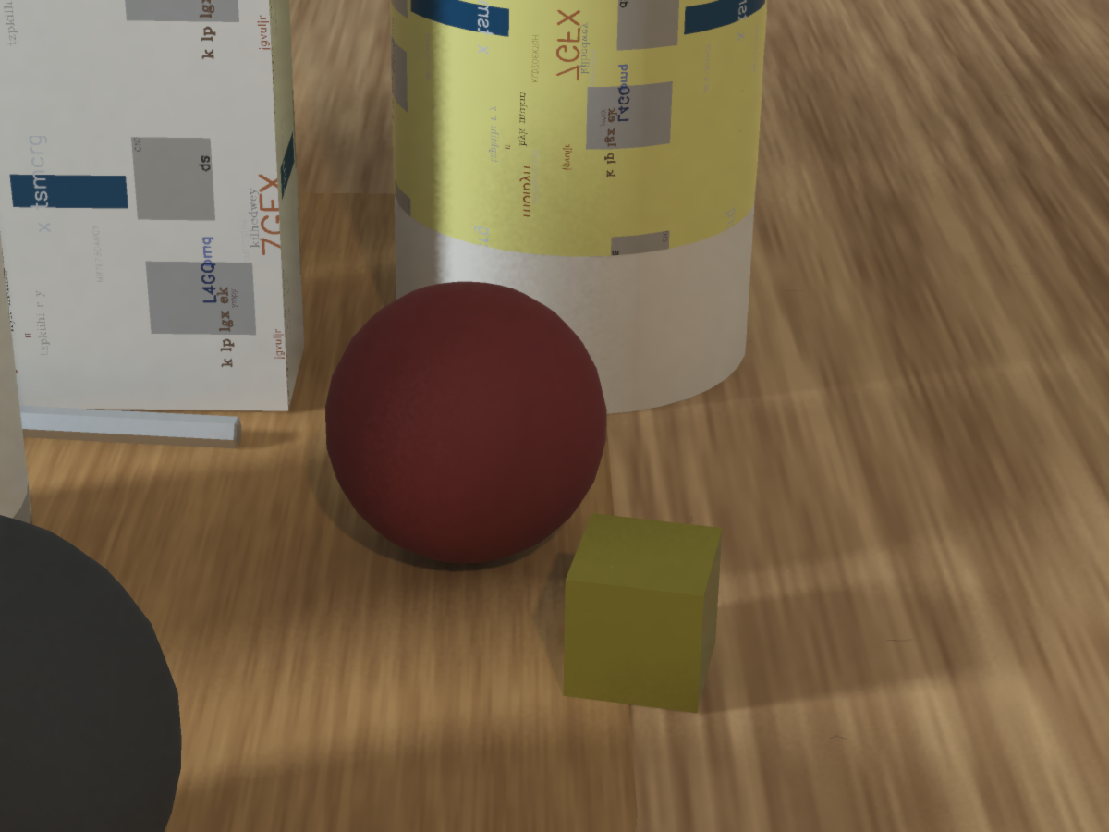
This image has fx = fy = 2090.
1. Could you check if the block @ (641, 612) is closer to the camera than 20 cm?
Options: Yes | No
No
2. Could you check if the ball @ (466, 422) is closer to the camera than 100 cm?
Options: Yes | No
Yes
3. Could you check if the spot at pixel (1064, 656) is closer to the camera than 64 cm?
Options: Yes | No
Yes
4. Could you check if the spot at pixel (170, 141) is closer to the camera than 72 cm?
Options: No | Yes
Yes
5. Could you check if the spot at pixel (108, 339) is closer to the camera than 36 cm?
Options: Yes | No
No
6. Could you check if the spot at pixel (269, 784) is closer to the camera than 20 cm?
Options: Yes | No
No
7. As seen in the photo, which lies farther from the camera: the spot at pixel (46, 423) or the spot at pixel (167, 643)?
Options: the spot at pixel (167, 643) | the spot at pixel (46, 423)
the spot at pixel (46, 423)
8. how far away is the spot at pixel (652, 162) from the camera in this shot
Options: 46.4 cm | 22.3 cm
46.4 cm
